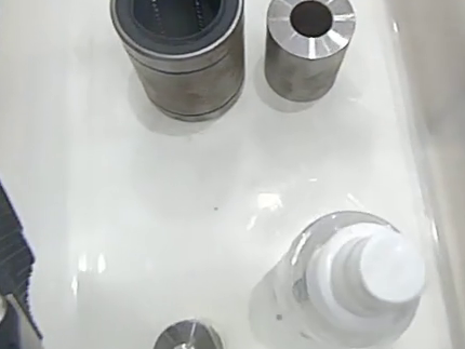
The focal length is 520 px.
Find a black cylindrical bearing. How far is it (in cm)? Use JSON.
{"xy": [177, 1], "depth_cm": 22.8}
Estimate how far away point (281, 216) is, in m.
0.248
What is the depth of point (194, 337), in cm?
19.4
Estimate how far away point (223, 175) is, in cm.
25.2
